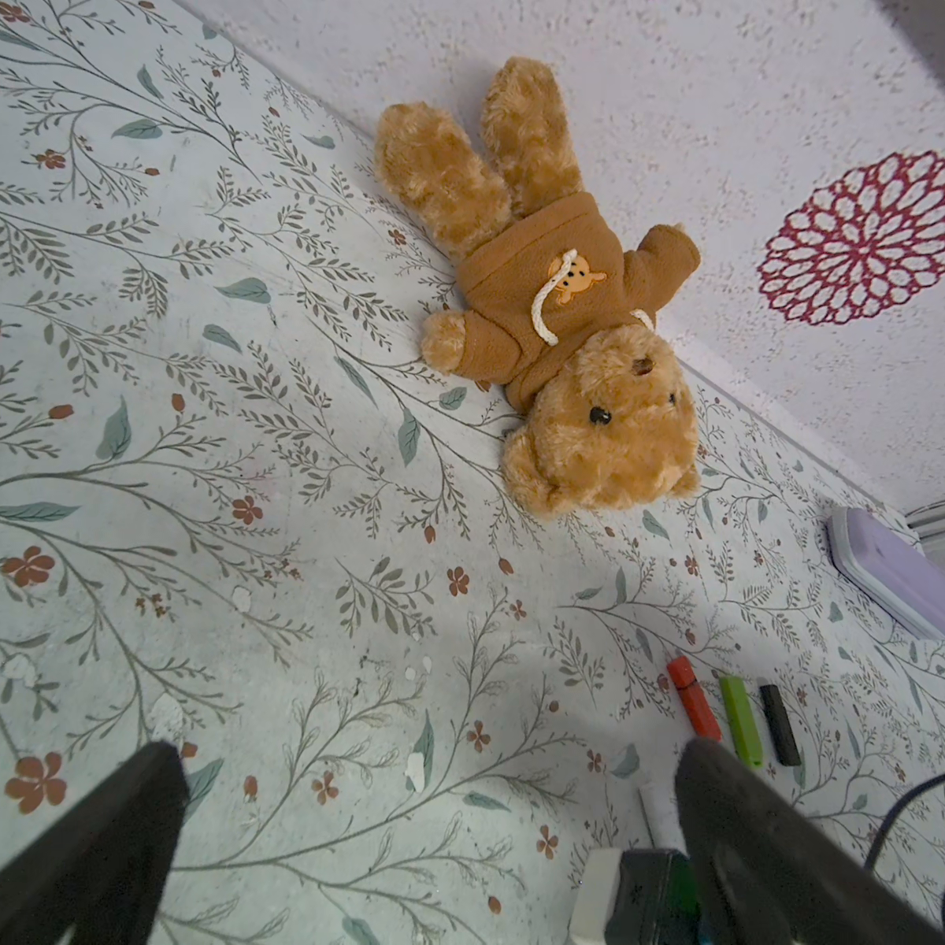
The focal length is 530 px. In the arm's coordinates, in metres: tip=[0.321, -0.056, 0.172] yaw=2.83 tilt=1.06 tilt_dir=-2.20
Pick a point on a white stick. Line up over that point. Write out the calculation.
White stick: pixel (653, 805)
Going straight down, the gripper lands at: (248, 778)
Gap right in the image ~ 0.241 m
Gap up in the image ~ -0.015 m
Image right, in the arm's axes = (cos(yaw), sin(yaw)) = (cos(2.83), sin(2.83)) = (-0.952, 0.307)
Image up, in the arm's axes = (-sin(yaw), cos(yaw)) = (-0.307, -0.952)
Move = gap right * image right + gap up * image up = 0.241 * (-0.952, 0.307) + (-0.015) * (-0.307, -0.952) = (-0.225, 0.088) m
New position = tip + move = (0.321, -0.056) + (-0.225, 0.088) = (0.096, 0.032) m
Distance to move = sqrt((-0.225)**2 + 0.088**2) = 0.242 m
Lined up before the move (within 0.02 m)? 0.242 >= 0.02, so no
